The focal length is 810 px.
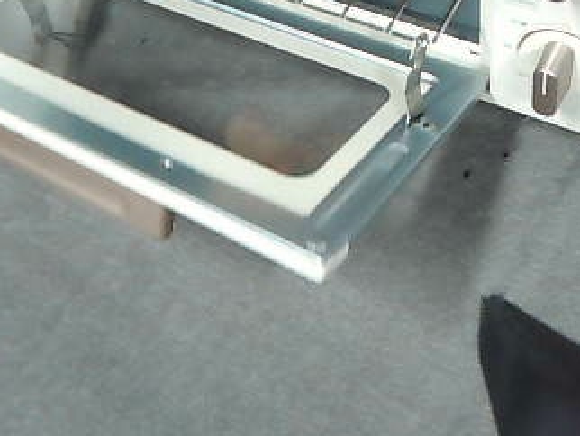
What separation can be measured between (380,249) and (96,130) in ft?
0.50

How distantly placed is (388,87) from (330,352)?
0.467 feet

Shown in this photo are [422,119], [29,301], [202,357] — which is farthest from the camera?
[29,301]

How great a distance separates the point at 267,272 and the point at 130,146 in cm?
10.9

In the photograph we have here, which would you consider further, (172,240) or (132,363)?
(172,240)

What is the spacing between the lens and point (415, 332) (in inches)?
15.50

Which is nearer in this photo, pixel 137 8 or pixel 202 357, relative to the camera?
pixel 202 357

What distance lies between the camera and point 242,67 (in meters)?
0.48

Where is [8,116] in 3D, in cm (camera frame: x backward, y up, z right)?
(-36.6, 4.7, -13.1)

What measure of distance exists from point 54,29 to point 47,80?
110mm

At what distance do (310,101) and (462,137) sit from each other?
3.39 inches

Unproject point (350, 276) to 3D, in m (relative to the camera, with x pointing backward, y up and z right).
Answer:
(-0.411, -0.029, 0.030)

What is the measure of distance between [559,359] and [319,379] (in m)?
0.29

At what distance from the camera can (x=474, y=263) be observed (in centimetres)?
40.3

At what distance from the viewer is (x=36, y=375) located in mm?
417

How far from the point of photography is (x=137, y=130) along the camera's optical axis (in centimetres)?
36.0

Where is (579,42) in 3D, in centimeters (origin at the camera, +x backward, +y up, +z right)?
(-33.5, 7.2, 11.7)

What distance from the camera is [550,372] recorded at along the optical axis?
102 millimetres

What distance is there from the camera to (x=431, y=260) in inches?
16.04

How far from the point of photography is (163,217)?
1.453ft

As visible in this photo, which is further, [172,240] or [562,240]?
[172,240]

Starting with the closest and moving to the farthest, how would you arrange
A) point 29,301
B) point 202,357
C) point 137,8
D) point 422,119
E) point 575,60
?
1. point 575,60
2. point 422,119
3. point 202,357
4. point 29,301
5. point 137,8

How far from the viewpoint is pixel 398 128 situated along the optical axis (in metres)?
0.37
